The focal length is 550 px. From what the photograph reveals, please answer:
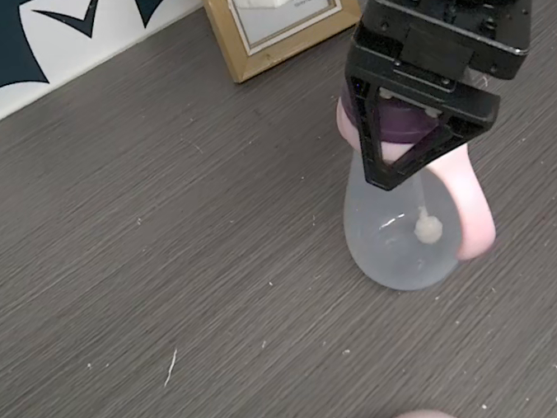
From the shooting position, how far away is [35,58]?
568mm

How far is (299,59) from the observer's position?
544 millimetres

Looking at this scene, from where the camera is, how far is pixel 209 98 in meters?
0.524

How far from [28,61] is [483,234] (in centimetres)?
48.5

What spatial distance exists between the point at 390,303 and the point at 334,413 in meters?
0.078

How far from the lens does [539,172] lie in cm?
41.6

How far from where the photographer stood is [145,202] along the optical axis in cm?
45.2

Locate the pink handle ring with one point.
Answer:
(472, 212)

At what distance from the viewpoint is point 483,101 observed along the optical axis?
23.0cm

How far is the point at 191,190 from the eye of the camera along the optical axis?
0.454m

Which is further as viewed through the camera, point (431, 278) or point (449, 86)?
point (431, 278)

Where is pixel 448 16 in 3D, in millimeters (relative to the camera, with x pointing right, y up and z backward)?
(67, 72, -216)

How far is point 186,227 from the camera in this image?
0.429 metres

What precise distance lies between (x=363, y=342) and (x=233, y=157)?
0.192 m

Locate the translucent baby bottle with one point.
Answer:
[398,241]

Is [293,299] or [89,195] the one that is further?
[89,195]

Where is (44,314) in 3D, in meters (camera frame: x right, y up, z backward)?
(-0.167, -0.070, -0.397)

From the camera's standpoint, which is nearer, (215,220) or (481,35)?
(481,35)

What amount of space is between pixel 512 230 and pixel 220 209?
21.5 cm
